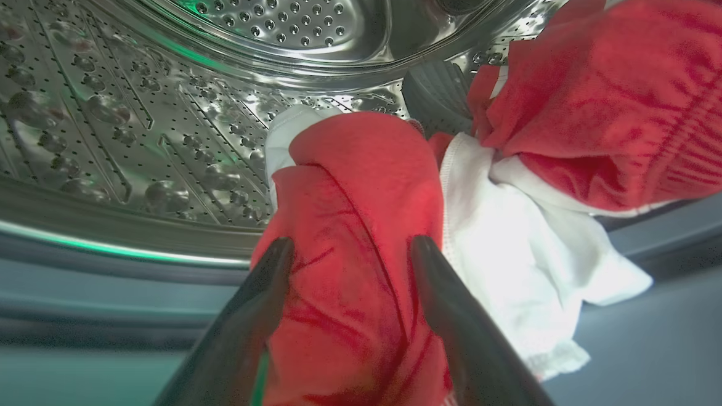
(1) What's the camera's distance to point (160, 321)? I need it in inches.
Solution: 4.1 in
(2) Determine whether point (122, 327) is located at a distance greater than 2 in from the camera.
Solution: yes
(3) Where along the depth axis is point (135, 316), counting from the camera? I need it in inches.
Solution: 4.0 in
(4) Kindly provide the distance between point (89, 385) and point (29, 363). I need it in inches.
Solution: 0.7 in
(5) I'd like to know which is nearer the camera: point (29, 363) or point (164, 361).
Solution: point (29, 363)
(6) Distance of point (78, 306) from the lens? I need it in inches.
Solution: 3.6 in
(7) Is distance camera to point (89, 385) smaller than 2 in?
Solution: no
